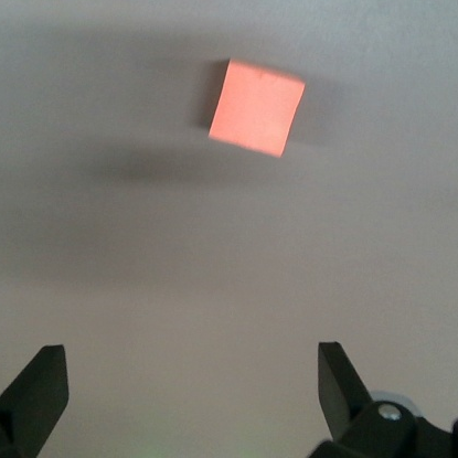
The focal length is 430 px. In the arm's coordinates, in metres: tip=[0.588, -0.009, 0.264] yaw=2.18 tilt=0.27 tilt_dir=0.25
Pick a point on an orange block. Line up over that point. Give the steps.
Orange block: pixel (258, 99)
Spot straight below the gripper: (233, 155)
Error right in the picture ≈ 0.023 m
Error up in the picture ≈ 0.062 m
Picture right, in the arm's axes = (cos(yaw), sin(yaw)) = (cos(2.18), sin(2.18)) = (-0.572, 0.820)
Picture up, in the arm's axes = (-sin(yaw), cos(yaw)) = (-0.820, -0.572)
Move = error right × picture right + error up × picture up = 0.023 × (-0.572, 0.820) + 0.062 × (-0.820, -0.572) = (-0.064, -0.017) m
Target = tip + move = (0.588, -0.009) + (-0.064, -0.017) = (0.524, -0.026) m
Length of the move = √((-0.064)² + (-0.017)²) = 0.066 m
Already lined up (within 0.02 m)? 0.066 ≥ 0.02, so no
